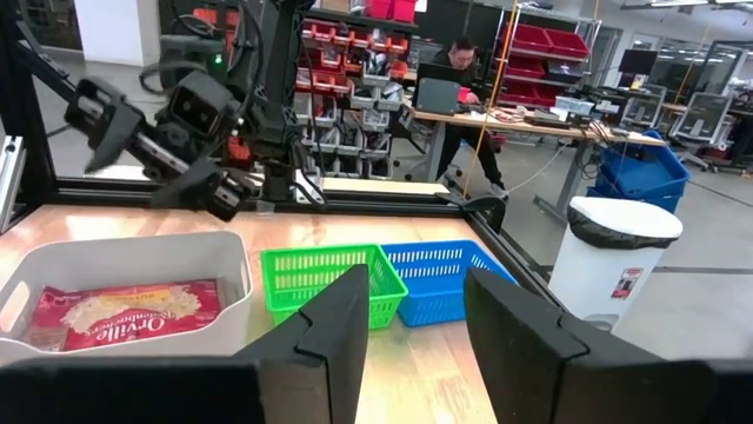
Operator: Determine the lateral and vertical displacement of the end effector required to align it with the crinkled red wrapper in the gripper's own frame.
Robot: Left 22.8 cm, down 15.8 cm
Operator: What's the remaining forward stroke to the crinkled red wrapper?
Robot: 19.6 cm
